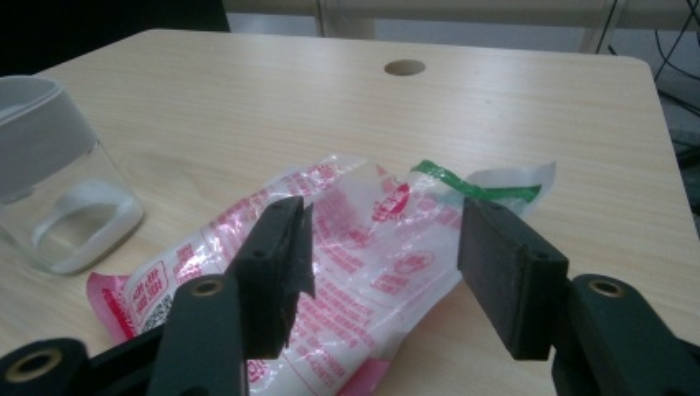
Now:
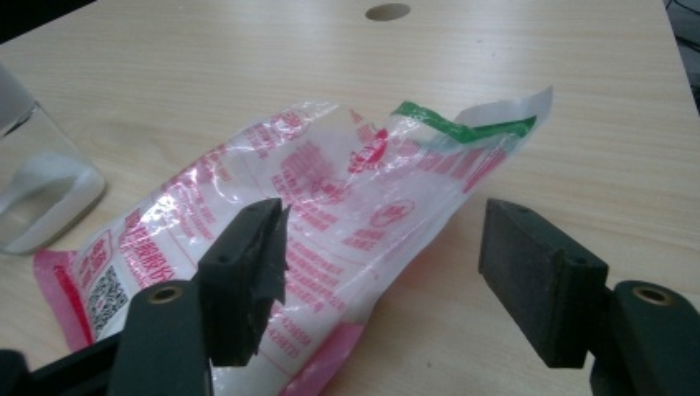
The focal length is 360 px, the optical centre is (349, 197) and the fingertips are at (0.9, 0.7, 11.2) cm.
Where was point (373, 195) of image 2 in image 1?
[396, 244]
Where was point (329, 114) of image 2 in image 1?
[358, 168]
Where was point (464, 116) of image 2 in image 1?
[476, 177]
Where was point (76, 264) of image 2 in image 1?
[129, 290]
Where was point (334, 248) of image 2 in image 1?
[363, 290]
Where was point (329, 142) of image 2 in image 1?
[355, 191]
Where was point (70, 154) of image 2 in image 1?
[115, 183]
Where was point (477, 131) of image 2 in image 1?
[489, 191]
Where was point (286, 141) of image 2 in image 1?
[320, 190]
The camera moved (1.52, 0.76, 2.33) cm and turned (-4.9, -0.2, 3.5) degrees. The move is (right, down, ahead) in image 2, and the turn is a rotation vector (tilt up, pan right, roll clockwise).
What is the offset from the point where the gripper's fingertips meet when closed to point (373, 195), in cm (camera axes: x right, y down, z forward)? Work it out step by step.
In image 1: (396, 244)
Lens distortion: small
Corrected for the turn = (396, 244) rotated by (4.9, 0.2, -3.5) degrees = (399, 210)
Parallax in x = 399 - 373 = 26 px
Pixels from centre = 399 - 349 = 50 px
Depth = (focal length · move right - pixels from centre · move ahead) / parallax = (360 · 1.52 - 50 · 2.33) / 26 = (547.2 - 116.5) / 26 = 430.7 / 26 = 16.6 cm
Right of the camera = (x - centre x) · depth / focal length = (373 - 349) · 16.6 / 360 = 1.1 cm
Down from the camera = (y - centre y) · depth / focal length = (195 - 197) · 16.6 / 360 = -0.1 cm
From the fingertips = (right, down, depth) - fingertips = (1.1, -0.1, 16.6) - (0.9, 0.7, 11.2) = (0.2, -0.8, 5.4) cm
Between the fingers? no
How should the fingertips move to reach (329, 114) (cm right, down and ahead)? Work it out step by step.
In image 1: (358, 168)
Lens distortion: small
Corrected for the turn = (358, 168) rotated by (4.9, 0.2, -3.5) degrees = (357, 136)
Parallax in x = 357 - 329 = 28 px
Pixels from centre = 357 - 349 = 8 px
Depth = (focal length · move right - pixels from centre · move ahead) / parallax = (360 · 1.52 - 8 · 2.33) / 28 = (547.2 - 18.64) / 28 = 528.56 / 28 = 18.9 cm
Right of the camera = (x - centre x) · depth / focal length = (329 - 349) · 18.9 / 360 = -1.1 cm
Down from the camera = (y - centre y) · depth / focal length = (114 - 197) · 18.9 / 360 = -4.4 cm
From the fingertips = (right, down, depth) - fingertips = (-1.1, -4.4, 18.9) - (0.9, 0.7, 11.2) = (-2.0, -5.1, 7.7) cm
Between the fingers? no
